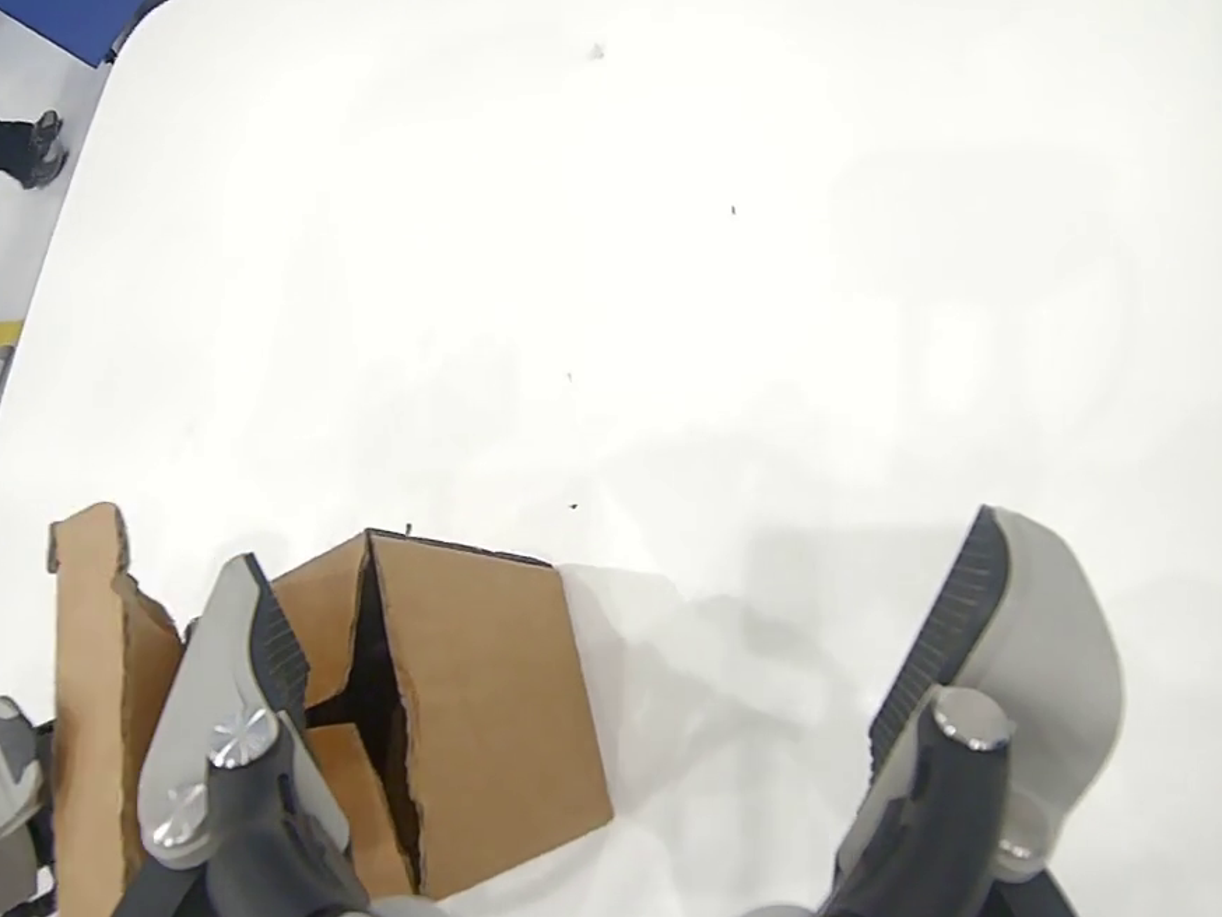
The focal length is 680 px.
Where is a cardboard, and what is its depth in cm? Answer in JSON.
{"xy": [446, 657], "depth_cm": 15.9}
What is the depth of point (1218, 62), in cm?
16.7
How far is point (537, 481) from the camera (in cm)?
23.4
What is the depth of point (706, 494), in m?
0.203
